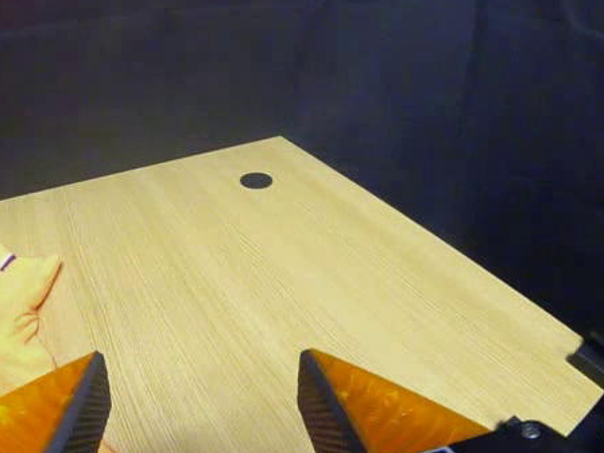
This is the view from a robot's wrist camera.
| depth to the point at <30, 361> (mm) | 315 |
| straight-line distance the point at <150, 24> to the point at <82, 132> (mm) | 212 |
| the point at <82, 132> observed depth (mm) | 570 |
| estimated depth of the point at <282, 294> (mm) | 462 |
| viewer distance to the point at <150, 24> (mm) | 523 |
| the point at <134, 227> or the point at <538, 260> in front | point at <134, 227> |
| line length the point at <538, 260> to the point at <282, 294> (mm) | 562 |
